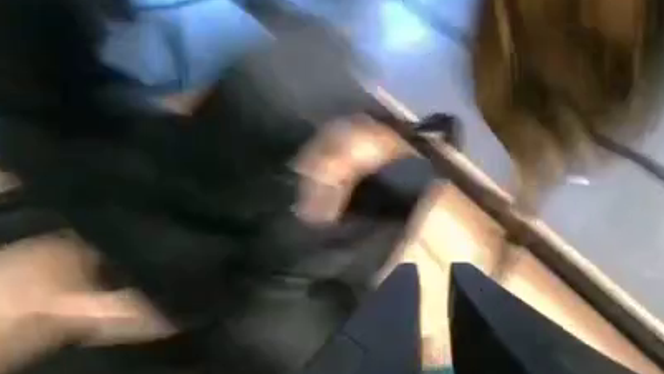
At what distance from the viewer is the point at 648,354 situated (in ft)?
1.60

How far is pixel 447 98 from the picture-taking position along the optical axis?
2.43 metres

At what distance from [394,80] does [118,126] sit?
8.067 ft

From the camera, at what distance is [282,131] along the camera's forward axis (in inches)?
7.08

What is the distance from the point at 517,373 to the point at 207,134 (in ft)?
0.47

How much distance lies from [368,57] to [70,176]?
264.0 cm

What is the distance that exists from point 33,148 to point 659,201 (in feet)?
6.88

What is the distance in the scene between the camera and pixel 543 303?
21.35 inches

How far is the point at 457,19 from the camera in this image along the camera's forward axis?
3.01 m

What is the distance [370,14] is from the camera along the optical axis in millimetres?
3083

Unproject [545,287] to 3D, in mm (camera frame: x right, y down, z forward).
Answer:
(229, 107, 556)

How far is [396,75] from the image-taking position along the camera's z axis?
2597 mm

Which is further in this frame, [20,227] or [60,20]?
[20,227]

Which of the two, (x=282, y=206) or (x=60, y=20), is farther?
(x=282, y=206)

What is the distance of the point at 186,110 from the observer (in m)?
0.19

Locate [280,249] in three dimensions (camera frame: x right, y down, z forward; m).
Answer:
(-0.017, 0.022, 0.190)

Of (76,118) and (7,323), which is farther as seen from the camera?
(7,323)
